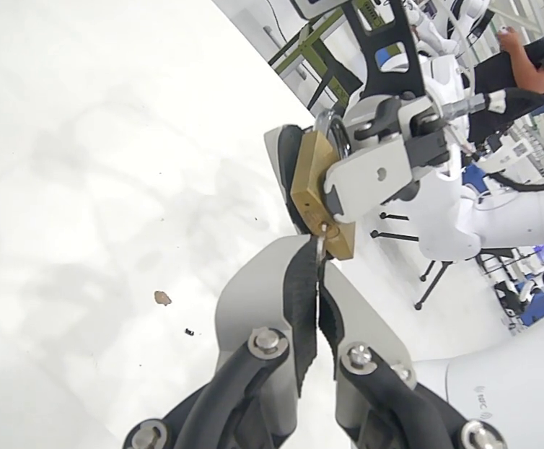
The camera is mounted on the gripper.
The distance between the lens and the point at (286,304) is 3.8 inches.
From the lens, the small brown crumb located at (162,294) is about 10.9 inches away.
Relative to the camera, the point at (139,179) sits at a depth of 12.7 inches.
Between the brass padlock located at (315,180) and the point at (455,375), the lens is nearest to the brass padlock located at (315,180).
Of the point at (198,33) and the point at (120,273), the shallower in depth is the point at (120,273).
